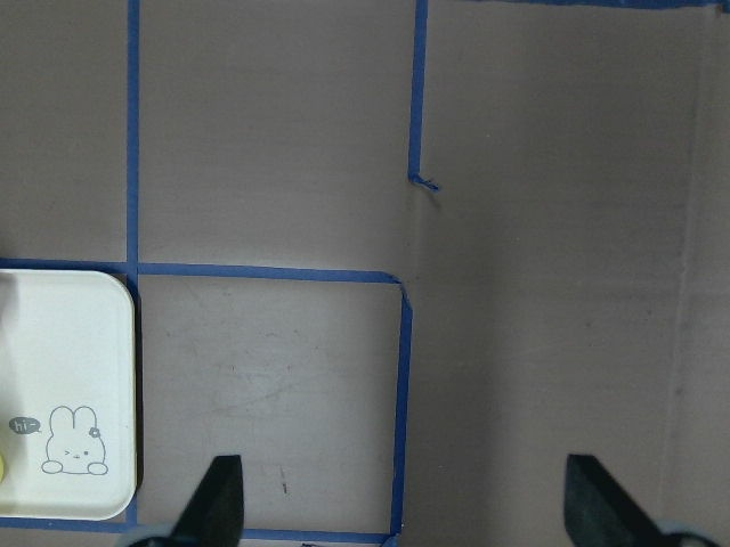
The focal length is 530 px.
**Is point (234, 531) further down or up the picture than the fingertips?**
down

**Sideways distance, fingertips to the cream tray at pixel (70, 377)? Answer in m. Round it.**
left: 0.28

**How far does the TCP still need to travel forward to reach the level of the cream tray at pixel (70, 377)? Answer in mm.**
299

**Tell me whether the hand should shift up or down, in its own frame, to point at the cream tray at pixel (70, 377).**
down

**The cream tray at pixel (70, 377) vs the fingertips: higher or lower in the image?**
higher

